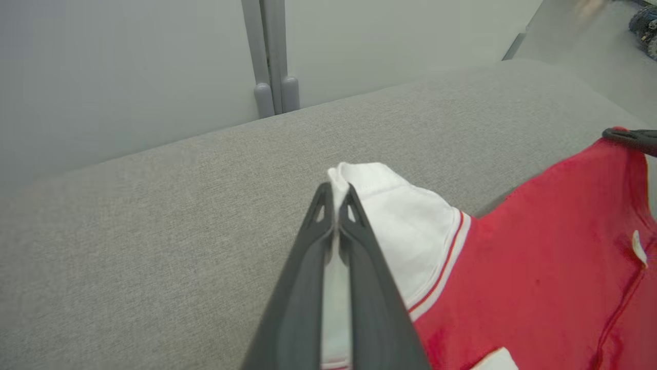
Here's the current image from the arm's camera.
Which one is closer to the lens, the pale wall seen at (128, 76) or the surface at (211, 233), in this image?
The surface at (211, 233)

Tell me how far into the scene the surface at (315, 27) sits, measured from the camera.
52.1 centimetres

Quick one: depth of the surface at (462, 121)?
33.2 centimetres

